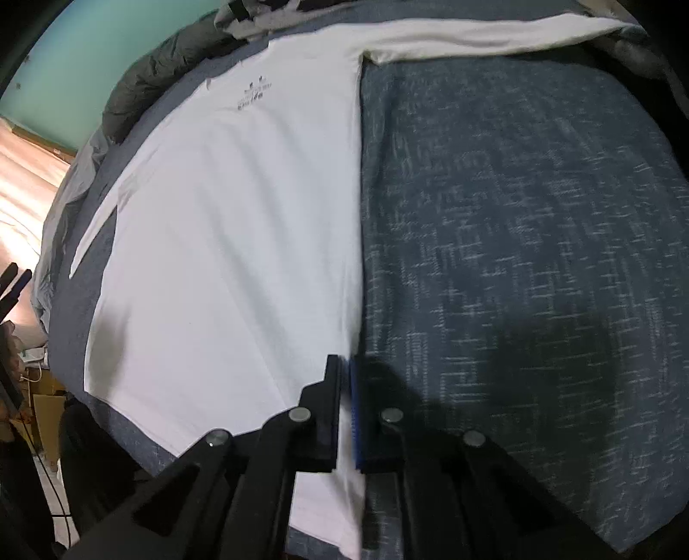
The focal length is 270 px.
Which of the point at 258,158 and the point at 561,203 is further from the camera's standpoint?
the point at 258,158

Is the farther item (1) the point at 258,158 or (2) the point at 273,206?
(1) the point at 258,158

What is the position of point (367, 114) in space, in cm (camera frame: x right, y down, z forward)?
(2.0, -15.2, 18.6)

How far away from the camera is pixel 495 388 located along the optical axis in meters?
0.097

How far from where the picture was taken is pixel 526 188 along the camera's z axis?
0.386 feet

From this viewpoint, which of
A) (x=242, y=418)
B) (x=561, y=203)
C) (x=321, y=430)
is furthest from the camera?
(x=242, y=418)

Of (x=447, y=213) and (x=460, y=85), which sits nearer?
(x=447, y=213)

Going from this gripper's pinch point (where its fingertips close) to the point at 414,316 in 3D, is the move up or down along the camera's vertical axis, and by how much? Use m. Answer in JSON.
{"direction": "up", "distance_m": 0.026}

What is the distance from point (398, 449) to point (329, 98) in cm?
28.5

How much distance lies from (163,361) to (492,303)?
0.861 feet

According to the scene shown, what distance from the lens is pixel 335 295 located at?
0.482 ft

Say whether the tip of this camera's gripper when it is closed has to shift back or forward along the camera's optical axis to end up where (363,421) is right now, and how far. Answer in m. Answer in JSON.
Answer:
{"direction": "back", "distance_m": 0.049}

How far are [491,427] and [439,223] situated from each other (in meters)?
0.108

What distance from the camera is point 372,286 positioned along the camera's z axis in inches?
5.47

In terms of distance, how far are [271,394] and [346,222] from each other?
114 mm

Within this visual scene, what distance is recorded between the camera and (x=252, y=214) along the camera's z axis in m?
0.200

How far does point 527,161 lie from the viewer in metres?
0.121

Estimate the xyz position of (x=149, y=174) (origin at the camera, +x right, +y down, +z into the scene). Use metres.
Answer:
(-0.359, -0.222, 0.352)

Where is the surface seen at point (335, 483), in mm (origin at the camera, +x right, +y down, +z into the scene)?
(-4, 101, 115)

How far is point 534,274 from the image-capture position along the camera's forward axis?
103 millimetres

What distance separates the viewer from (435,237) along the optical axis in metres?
0.134

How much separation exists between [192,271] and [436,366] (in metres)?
0.215

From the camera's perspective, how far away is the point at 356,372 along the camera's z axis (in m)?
0.110

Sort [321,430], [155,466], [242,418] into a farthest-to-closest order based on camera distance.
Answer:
[155,466] > [242,418] > [321,430]

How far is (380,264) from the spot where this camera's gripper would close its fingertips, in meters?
0.058

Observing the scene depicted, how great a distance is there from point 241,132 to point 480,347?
32.2cm

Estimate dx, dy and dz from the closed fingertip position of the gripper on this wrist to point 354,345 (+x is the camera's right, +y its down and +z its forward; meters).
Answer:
(0.004, -0.011, 0.002)
